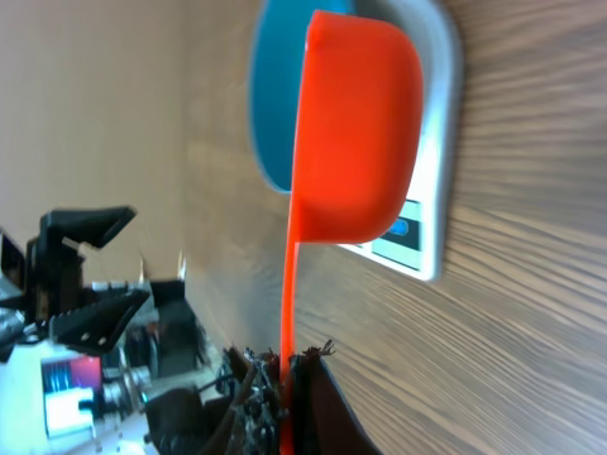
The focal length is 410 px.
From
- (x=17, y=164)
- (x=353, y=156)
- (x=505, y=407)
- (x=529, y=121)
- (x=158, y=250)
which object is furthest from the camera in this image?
(x=158, y=250)

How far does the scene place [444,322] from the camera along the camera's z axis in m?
0.317

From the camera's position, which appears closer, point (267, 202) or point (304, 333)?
point (304, 333)

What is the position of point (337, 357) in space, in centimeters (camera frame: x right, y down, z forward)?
(3.7, 14.4, 45.6)

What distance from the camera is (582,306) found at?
227 mm

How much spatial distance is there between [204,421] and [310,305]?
242 mm

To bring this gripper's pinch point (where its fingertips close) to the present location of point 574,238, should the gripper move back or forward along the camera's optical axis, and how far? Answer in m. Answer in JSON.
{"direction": "forward", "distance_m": 0.134}

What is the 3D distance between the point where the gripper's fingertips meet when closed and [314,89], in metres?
0.067

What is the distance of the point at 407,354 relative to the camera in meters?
0.355

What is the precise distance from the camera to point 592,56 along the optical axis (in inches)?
8.53

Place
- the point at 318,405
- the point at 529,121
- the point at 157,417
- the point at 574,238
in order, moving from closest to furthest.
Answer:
the point at 318,405 → the point at 574,238 → the point at 529,121 → the point at 157,417

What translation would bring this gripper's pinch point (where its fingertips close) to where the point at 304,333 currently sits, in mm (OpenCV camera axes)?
(2, 101, 431)

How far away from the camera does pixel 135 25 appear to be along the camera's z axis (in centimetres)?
90.6

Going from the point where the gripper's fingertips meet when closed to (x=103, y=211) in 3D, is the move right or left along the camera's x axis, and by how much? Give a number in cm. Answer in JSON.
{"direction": "left", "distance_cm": 20.3}

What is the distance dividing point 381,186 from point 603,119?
0.606 ft

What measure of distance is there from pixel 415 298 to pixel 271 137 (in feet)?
0.626

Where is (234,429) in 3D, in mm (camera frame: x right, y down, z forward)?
(-10, 30, 61)

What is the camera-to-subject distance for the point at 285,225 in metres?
0.563

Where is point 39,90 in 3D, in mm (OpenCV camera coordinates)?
(-552, -288, 847)

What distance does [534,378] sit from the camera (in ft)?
0.832

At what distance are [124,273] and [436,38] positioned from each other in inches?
39.29

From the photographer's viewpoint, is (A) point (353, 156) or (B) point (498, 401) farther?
(B) point (498, 401)

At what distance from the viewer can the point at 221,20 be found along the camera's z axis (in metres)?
0.776

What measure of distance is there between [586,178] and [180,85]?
95.2 cm

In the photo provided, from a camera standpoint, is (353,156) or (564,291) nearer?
(353,156)

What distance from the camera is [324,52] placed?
0.312 ft

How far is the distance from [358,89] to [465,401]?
28.1cm
